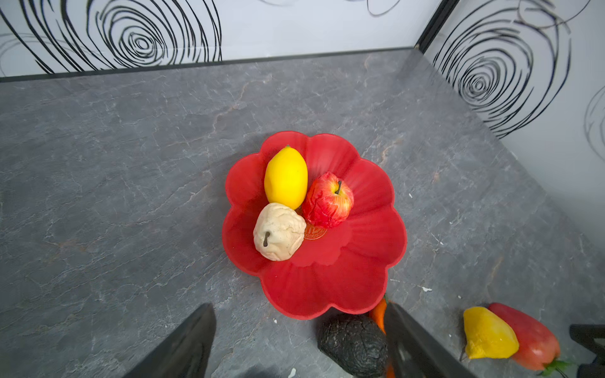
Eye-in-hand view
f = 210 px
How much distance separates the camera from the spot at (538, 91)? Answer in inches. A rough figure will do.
19 in.
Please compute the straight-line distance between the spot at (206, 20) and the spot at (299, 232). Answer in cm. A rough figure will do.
44 cm.
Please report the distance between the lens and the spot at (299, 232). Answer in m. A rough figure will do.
0.26 m.
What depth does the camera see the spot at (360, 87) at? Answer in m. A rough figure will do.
0.51 m.
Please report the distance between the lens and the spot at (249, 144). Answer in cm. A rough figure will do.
37 cm.
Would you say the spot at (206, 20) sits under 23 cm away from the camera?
No.
